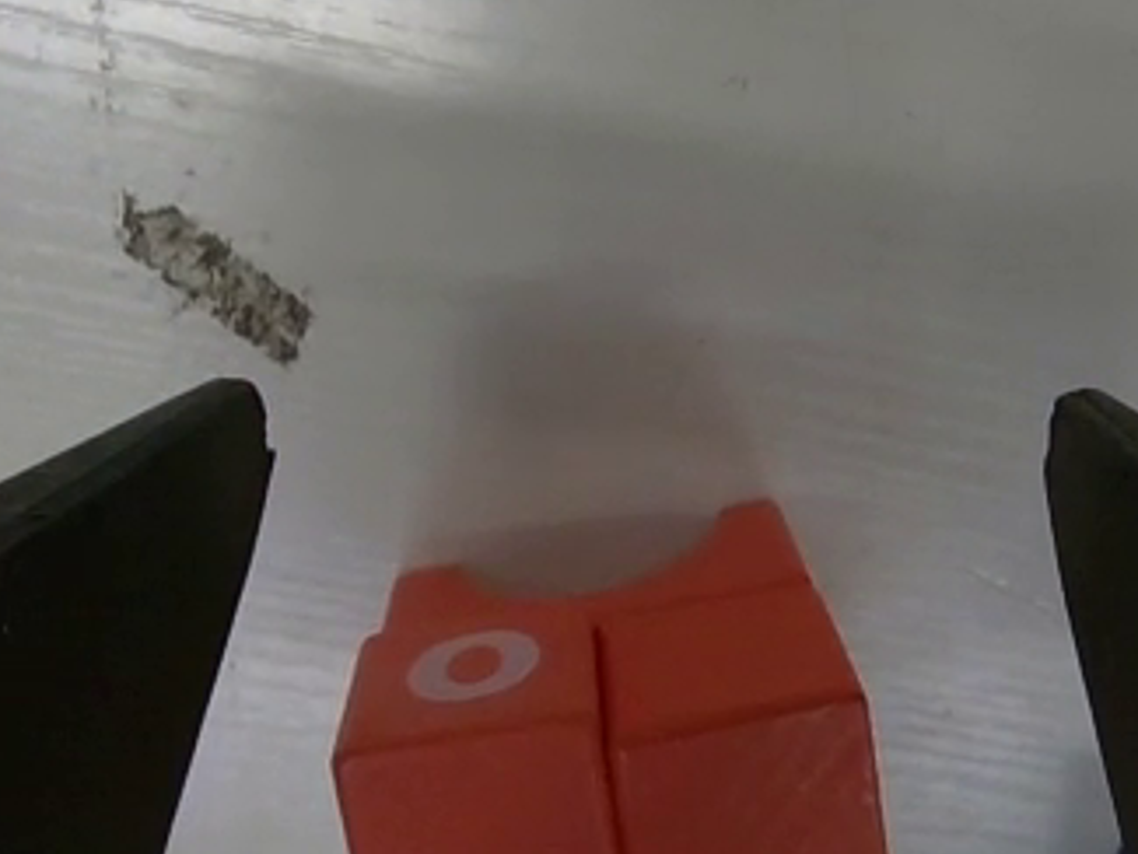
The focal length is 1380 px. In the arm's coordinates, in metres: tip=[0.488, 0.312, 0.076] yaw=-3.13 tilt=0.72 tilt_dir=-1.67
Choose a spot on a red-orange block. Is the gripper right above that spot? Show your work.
Red-orange block: pixel (474, 778)
Going straight down, the gripper lands at: (630, 317)
Error right in the image ≈ -0.019 m
Error up in the image ≈ -0.041 m
Image right, in the arm's axes = (cos(yaw), sin(yaw)) = (cos(-3.13), sin(-3.13)) = (-1.000, -0.012)
Image up, in the arm's axes = (-sin(yaw), cos(yaw)) = (0.012, -1.000)
Move = error right × image right + error up × image up = -0.019 × (-1.000, -0.012) + (-0.041) × (0.012, -1.000) = (0.019, 0.041) m
New position = tip + move = (0.488, 0.312) + (0.019, 0.041) = (0.507, 0.353) m
Distance to move = √(0.019² + 0.041²) = 0.045 m
Lined up (within 0.02 m)? 0.045 ≥ 0.02, so no
